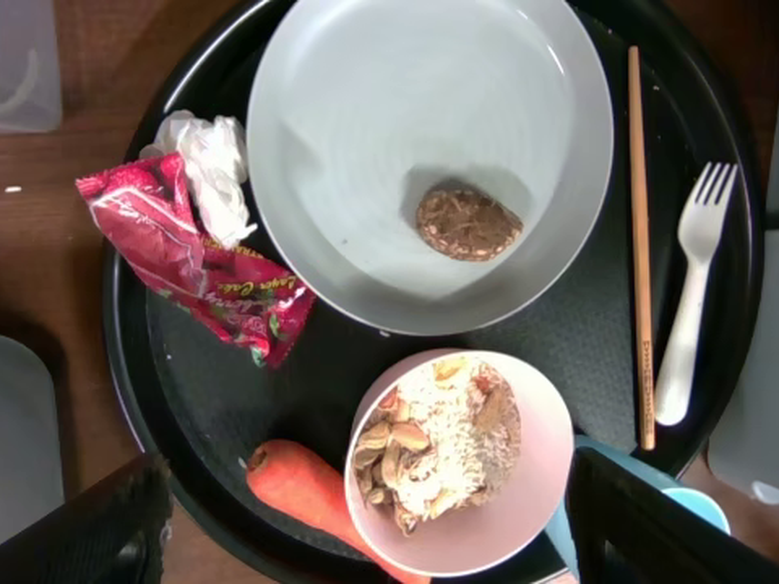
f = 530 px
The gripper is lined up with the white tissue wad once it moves seven centimetres to the left and three centimetres up.
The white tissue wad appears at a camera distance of twenty-two centimetres.
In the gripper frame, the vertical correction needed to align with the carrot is twelve centimetres down.
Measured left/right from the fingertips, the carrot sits four centimetres to the left.
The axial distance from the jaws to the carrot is twelve centimetres.
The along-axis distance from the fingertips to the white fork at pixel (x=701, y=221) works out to twenty-three centimetres.
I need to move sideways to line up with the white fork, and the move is nineteen centimetres to the right.
